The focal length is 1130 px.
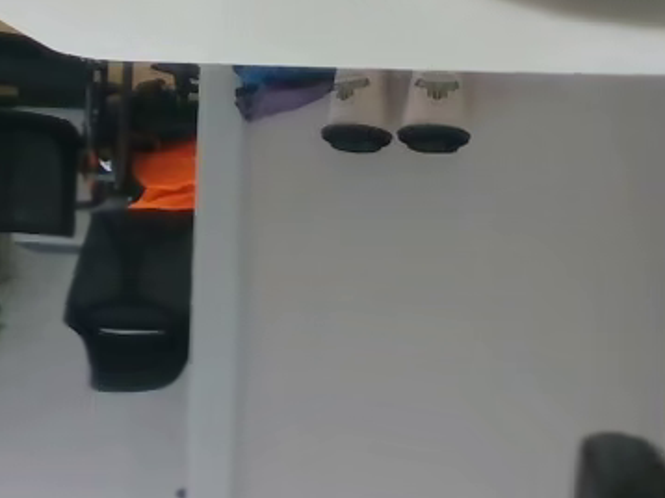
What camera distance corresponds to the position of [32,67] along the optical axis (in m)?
2.519

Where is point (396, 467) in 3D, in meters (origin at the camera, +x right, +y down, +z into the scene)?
(0.081, 0.275, 1.428)

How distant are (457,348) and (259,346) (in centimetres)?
26.1

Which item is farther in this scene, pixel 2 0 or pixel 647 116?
pixel 647 116

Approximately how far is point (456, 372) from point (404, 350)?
0.234ft

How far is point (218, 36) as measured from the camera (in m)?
0.553

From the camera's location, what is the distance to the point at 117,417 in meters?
3.693

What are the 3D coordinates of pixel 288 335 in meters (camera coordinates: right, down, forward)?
(-0.057, 0.112, 1.472)

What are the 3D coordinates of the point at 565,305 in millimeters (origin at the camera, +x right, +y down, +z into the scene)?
(284, 69, 1381)

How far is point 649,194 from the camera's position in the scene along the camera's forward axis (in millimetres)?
1360

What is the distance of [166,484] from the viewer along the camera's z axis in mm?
3641

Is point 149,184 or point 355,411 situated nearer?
point 355,411

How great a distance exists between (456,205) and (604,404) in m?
0.302

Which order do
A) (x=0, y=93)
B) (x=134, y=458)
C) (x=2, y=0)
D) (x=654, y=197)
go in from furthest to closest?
(x=134, y=458) > (x=0, y=93) > (x=654, y=197) > (x=2, y=0)

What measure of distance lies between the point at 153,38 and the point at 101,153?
7.954 ft

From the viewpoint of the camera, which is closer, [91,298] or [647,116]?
[647,116]

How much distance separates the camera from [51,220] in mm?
2791

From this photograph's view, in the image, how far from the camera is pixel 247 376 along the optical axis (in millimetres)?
1484

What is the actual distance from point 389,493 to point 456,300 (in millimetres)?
258

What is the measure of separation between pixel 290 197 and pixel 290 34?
938 millimetres

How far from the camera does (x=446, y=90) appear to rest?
1.402m

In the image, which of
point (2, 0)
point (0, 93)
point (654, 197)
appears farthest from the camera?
point (0, 93)

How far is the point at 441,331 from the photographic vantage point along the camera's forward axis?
1.419m
